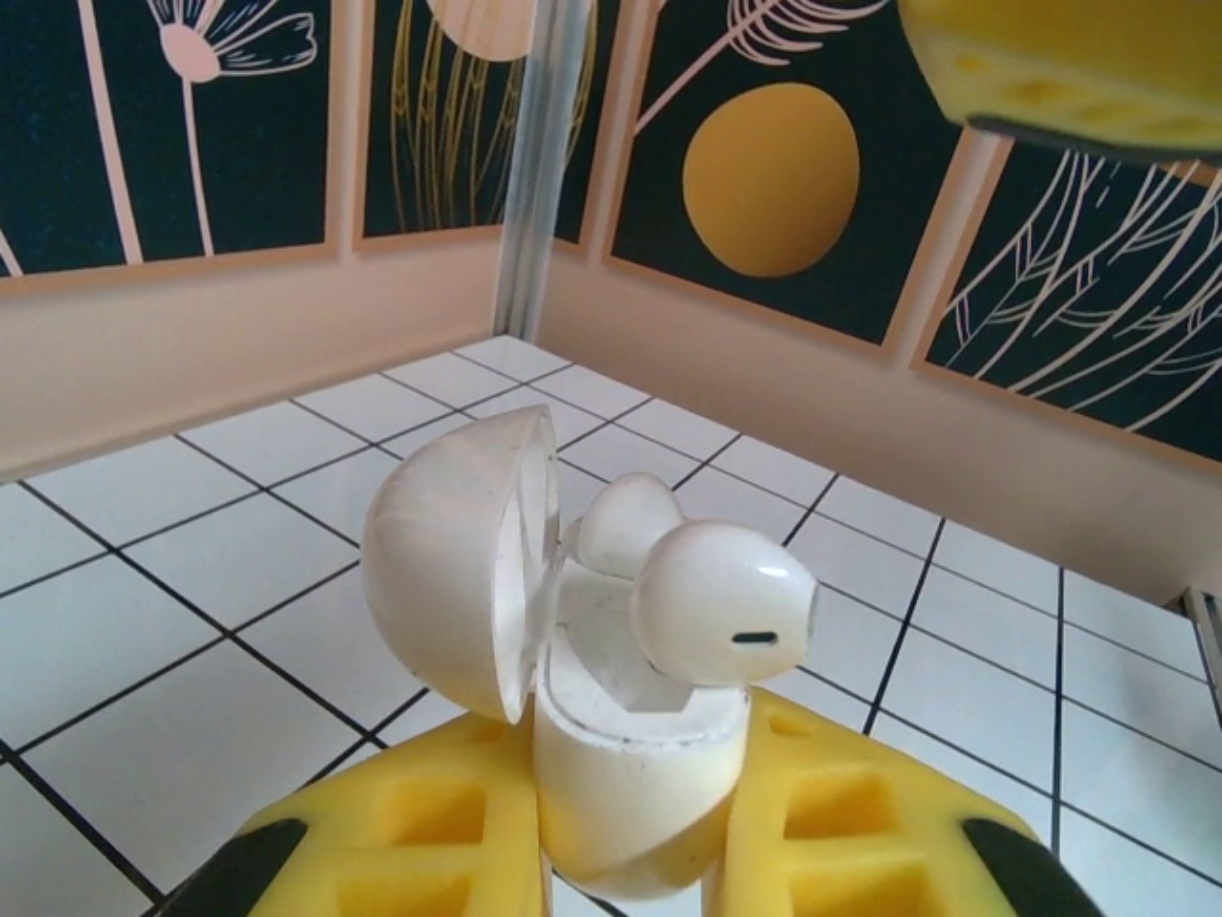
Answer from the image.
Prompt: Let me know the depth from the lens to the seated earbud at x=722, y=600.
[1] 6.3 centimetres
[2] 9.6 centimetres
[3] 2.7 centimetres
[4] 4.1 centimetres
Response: 1

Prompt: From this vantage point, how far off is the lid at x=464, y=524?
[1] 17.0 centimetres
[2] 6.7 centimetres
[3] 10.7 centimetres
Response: 2

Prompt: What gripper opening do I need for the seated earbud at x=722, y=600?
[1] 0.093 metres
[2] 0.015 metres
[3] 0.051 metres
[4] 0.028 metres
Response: 2

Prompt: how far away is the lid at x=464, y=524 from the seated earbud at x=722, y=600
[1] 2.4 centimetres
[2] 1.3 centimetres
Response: 1

